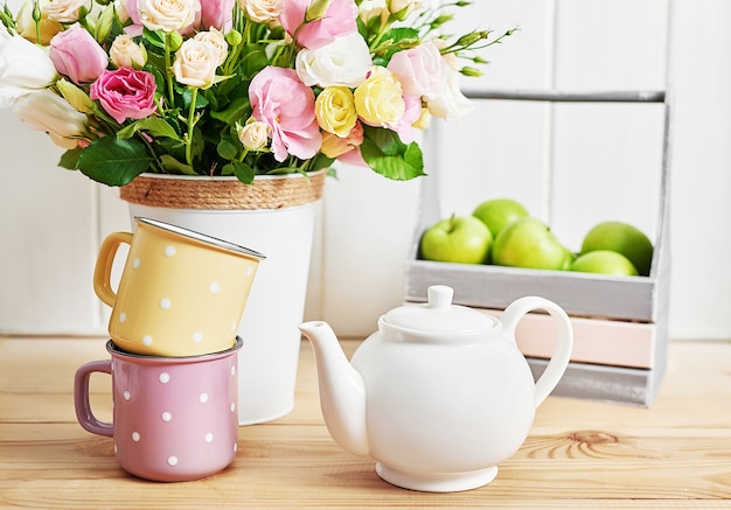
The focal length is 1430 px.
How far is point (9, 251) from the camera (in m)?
1.68
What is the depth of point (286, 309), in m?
1.36
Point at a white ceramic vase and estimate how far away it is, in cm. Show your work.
Position in the image: (266, 287)
Edge pixels: (229, 180), (290, 411)
Apparent size = sqrt((290 - 229)**2 + (411 - 180)**2) = 239 px
True size ~ 22.7 cm
Distance = focal length * true size / apparent size = 1430 * 22.7 / 239 = 135.8 cm
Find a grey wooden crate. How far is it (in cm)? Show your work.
Position in the image: (566, 284)
Edge pixels: (468, 92), (658, 386)
Apparent size = sqrt((658 - 468)**2 + (386 - 92)**2) = 350 px
True size ~ 35.4 cm
Distance = focal length * true size / apparent size = 1430 * 35.4 / 350 = 144.6 cm
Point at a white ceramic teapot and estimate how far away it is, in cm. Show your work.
Position in the image: (436, 391)
Edge pixels: (324, 410), (566, 365)
Apparent size = sqrt((566 - 324)**2 + (410 - 365)**2) = 246 px
True size ~ 20.3 cm
Distance = focal length * true size / apparent size = 1430 * 20.3 / 246 = 118.0 cm
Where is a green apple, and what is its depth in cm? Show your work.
Position in the image: (621, 243)
Edge pixels: (589, 231), (652, 255)
Apparent size = sqrt((652 - 589)**2 + (255 - 231)**2) = 67 px
True size ~ 7.2 cm
Distance = focal length * true size / apparent size = 1430 * 7.2 / 67 = 153.7 cm
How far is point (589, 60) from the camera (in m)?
1.67
